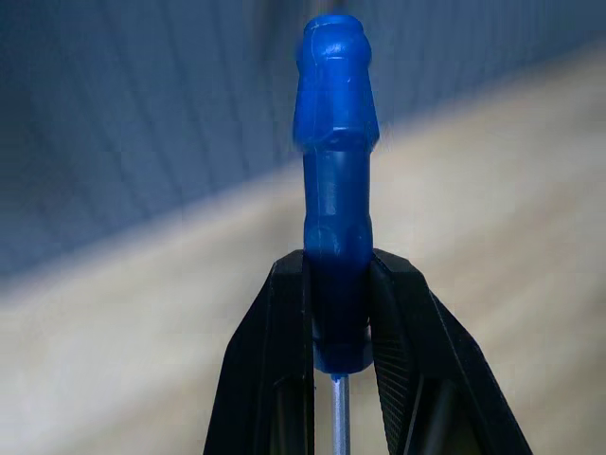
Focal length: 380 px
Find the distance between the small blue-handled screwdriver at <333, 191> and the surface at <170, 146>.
17.9 cm.
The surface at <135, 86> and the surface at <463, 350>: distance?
21.1 cm.
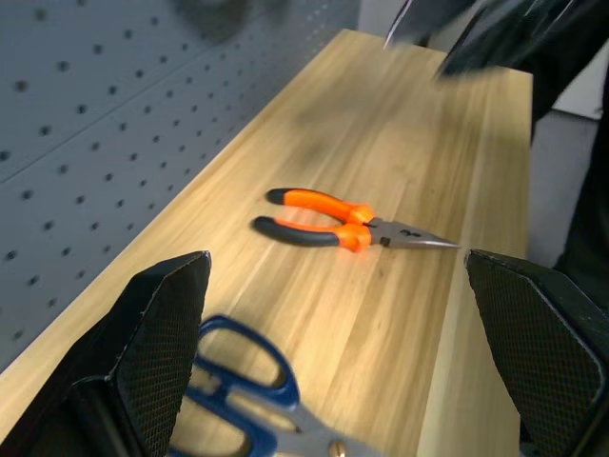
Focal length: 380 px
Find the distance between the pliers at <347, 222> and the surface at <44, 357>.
22.3 cm.
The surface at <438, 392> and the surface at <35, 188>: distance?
26.2 cm.
